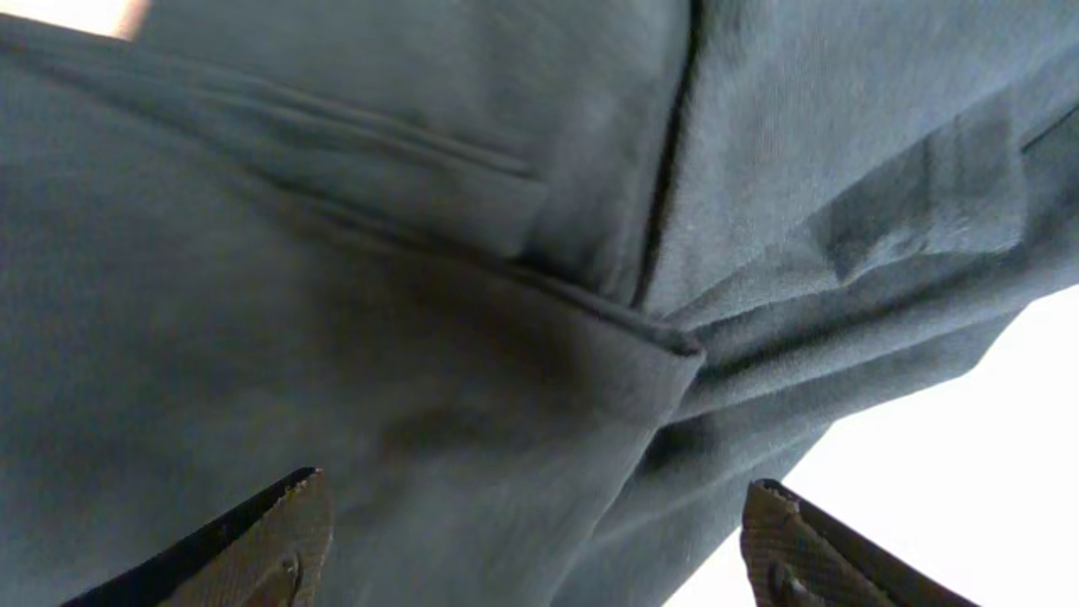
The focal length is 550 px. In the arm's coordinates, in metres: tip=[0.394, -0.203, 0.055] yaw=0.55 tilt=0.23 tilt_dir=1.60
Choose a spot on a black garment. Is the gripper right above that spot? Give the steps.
Black garment: at (503, 255)
Going straight down, the gripper lands at: (517, 395)
Offset right in the image: about -0.004 m
Offset up in the image: about 0.034 m
Image right, in the arm's axes = (cos(yaw), sin(yaw)) = (cos(0.55), sin(0.55)) = (0.853, 0.523)
Image up, in the arm's axes = (-sin(yaw), cos(yaw)) = (-0.523, 0.853)
Move = offset right * image right + offset up * image up = -0.004 * (0.853, 0.523) + 0.034 * (-0.523, 0.853) = (-0.021, 0.027) m
New position = tip + move = (0.394, -0.203) + (-0.021, 0.027) = (0.373, -0.176) m
Length of the move = sqrt((-0.021)^2 + 0.027^2) = 0.034 m
Lined up (within 0.02 m)? 0.034 >= 0.02, so no
